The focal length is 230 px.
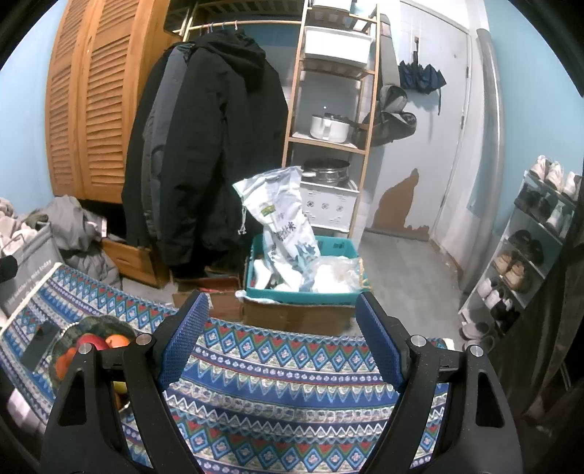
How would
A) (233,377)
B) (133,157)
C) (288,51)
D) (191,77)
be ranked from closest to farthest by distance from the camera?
(233,377) → (191,77) → (133,157) → (288,51)

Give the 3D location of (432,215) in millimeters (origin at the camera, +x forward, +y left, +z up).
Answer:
(1587, -1262, 174)

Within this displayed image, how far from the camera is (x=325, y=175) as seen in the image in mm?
848

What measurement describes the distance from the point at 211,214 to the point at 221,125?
0.283 m

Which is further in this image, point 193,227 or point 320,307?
point 193,227

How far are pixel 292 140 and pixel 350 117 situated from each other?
1.321 ft

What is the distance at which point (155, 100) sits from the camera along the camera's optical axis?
1.685ft

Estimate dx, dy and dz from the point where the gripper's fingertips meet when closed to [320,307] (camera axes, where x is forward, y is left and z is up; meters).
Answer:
(0.476, -0.105, -0.164)

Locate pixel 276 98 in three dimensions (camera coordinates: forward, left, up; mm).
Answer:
(781, 24, 548)

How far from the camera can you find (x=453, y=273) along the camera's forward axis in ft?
4.309

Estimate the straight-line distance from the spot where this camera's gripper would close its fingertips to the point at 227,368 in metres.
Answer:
0.319

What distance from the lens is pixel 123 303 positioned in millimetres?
416

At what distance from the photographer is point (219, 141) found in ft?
1.871

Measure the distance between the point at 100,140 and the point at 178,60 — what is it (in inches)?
17.21

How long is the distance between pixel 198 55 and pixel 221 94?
15.7cm

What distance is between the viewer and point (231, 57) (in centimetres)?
51.4

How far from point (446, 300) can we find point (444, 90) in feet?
4.877

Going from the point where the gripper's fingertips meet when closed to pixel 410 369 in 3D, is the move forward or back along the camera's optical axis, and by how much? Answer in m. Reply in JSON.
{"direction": "back", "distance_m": 0.070}

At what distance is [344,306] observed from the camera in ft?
1.992

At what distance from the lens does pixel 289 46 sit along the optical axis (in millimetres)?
768

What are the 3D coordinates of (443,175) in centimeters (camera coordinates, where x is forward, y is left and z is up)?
(140.7, -127.8, 48.2)

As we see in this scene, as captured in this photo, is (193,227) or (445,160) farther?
(445,160)

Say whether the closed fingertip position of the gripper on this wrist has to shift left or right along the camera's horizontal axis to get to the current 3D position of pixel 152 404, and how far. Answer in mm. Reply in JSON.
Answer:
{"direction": "left", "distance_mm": 38}

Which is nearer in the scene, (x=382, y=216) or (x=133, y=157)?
(x=133, y=157)

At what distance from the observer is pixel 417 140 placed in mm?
1326

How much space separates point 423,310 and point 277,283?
90.1cm

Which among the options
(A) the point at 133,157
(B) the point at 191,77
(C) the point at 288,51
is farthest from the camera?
(C) the point at 288,51
